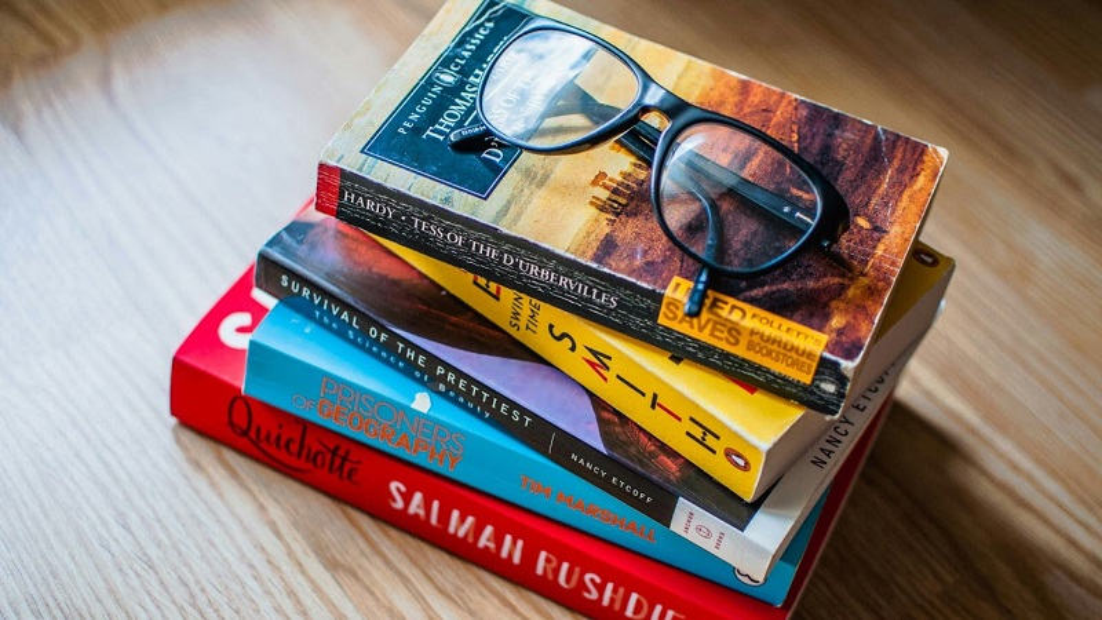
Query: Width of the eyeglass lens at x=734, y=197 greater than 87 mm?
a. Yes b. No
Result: b.
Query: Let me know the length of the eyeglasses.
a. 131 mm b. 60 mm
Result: a.
